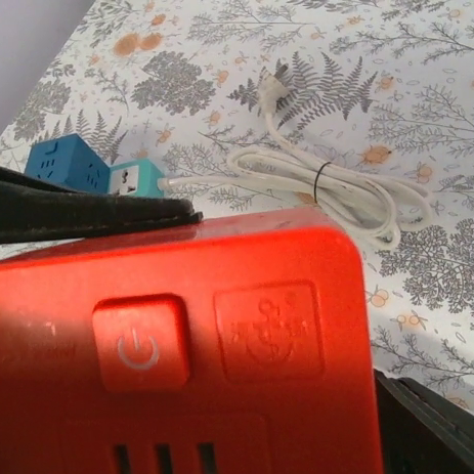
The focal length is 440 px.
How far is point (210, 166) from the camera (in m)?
0.467
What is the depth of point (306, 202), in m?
0.409
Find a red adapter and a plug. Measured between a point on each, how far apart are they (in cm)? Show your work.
Red adapter: at (166, 345), depth ≈ 5.7 cm
Plug: at (63, 163), depth ≈ 42.0 cm
Difference across the image ≈ 16.3 cm
Depth difference = 42.0 - 5.7 = 36.3 cm
Distance = sqrt(difference across the image^2 + depth difference^2) = sqrt(16.3^2 + 36.3^2) = 39.8 cm
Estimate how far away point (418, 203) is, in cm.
36.2
